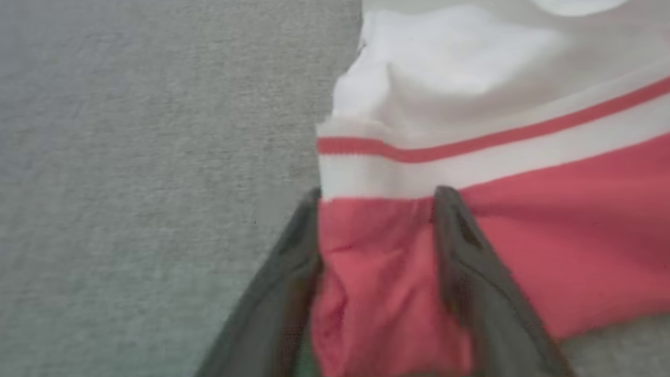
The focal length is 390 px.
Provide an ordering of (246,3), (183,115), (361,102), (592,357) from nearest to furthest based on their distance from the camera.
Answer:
(592,357) → (361,102) → (183,115) → (246,3)

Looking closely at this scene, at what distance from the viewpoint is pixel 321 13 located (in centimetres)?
14.7

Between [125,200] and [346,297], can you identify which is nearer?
[346,297]

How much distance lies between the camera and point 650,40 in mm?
89

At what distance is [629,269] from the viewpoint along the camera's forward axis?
8.0cm

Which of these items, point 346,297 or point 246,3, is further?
point 246,3

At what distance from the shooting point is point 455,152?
0.331 feet

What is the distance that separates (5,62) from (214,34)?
0.087m

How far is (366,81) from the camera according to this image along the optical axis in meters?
0.100

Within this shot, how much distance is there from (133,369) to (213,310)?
19mm

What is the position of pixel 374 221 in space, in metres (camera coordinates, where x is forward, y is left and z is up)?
(0.088, -0.009, -0.007)

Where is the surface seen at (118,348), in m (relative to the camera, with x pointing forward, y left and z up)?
(0.090, 0.047, -0.035)

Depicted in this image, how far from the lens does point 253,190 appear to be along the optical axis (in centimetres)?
10.6

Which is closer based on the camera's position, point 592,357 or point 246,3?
point 592,357

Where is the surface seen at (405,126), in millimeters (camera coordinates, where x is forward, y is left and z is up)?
(103, -19, 17)

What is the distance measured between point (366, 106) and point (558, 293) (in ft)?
0.203

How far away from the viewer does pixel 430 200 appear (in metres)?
0.097

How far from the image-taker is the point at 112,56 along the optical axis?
15.0 cm

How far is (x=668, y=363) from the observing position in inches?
2.78

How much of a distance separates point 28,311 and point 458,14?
0.444ft

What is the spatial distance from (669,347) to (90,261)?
134mm

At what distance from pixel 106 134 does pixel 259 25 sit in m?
0.064

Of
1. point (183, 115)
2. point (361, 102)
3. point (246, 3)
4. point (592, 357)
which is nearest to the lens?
point (592, 357)
